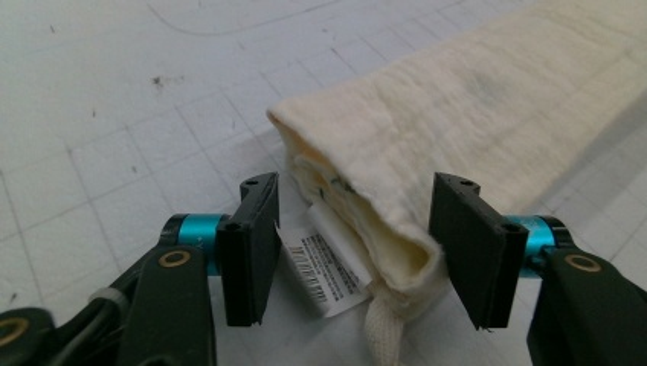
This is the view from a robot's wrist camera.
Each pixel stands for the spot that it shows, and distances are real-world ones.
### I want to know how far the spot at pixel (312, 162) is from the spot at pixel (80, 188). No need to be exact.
0.08 m

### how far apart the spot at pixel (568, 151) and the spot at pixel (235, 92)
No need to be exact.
0.15 m

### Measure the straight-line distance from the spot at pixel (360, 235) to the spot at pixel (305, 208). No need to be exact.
0.02 m

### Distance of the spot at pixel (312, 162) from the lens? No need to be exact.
0.10 m

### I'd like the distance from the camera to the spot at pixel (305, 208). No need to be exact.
0.10 m

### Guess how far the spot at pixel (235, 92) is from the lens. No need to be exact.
0.14 m

